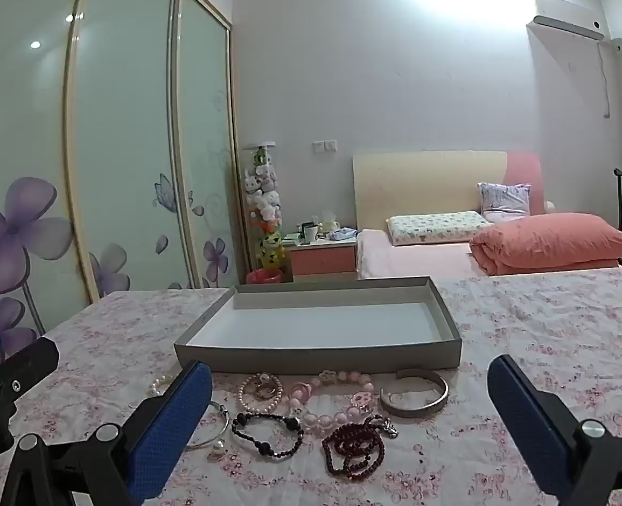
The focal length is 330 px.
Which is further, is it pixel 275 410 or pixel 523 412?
pixel 275 410

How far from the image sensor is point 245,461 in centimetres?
22.7

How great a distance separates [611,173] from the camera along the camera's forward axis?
2005 mm

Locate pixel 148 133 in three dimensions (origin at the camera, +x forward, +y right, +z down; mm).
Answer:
(1419, -810, -580)

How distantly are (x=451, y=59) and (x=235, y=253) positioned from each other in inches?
87.52

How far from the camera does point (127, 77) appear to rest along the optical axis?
3.919 feet

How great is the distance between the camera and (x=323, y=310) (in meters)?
0.504

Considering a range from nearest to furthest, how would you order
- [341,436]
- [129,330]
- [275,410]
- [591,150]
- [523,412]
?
[523,412]
[341,436]
[275,410]
[129,330]
[591,150]

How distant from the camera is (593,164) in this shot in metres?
2.030

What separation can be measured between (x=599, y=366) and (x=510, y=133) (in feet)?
8.185

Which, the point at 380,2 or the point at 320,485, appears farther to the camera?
the point at 380,2

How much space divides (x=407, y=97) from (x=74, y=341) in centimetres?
245.7

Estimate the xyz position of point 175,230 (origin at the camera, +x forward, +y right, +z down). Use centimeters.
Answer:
(167.5, -72.6, -12.3)

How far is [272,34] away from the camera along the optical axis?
2.232 meters

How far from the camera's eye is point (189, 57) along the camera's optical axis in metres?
1.703

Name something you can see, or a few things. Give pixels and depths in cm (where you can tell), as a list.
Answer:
- salmon quilt (551, 241): 110.6 cm
- black bead bracelet (269, 434)
- small pink bead bracelet (260, 393)
- wide metal cuff (413, 393): 28.7 cm

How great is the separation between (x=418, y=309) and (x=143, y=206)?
4.471 feet

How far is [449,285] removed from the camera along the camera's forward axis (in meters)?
0.539
